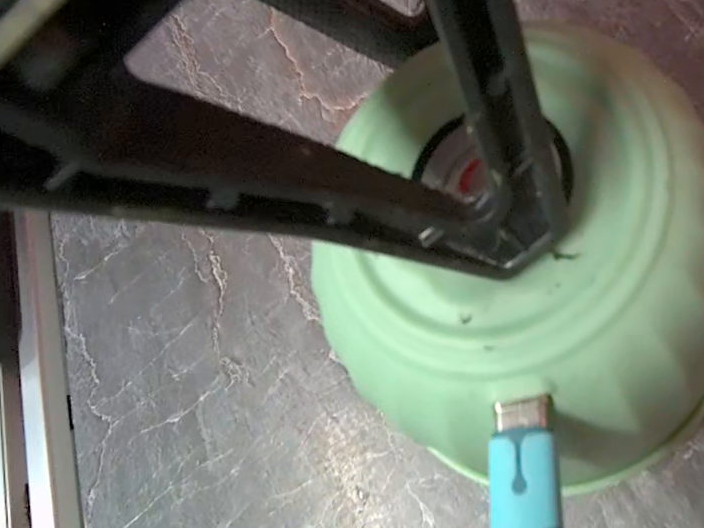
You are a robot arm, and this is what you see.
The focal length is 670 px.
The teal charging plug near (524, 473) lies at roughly 95 millimeters from the camera.
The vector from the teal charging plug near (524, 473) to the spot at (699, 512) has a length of 116 millimeters.
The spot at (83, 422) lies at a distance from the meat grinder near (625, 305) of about 237 millimeters.
